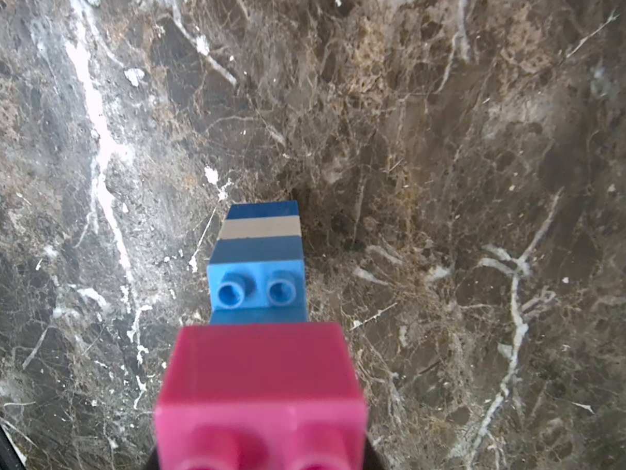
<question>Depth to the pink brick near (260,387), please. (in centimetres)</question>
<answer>6.1 cm, roughly.</answer>
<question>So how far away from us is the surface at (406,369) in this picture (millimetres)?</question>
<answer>257 mm.</answer>
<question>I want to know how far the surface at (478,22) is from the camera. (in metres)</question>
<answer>Depth: 0.179 m.</answer>
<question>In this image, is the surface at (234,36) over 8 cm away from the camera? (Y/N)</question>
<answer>Y.</answer>
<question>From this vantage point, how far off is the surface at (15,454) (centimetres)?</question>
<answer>26.6 cm or so.</answer>
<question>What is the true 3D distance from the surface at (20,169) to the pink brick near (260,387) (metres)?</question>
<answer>Approximately 0.212 m.</answer>
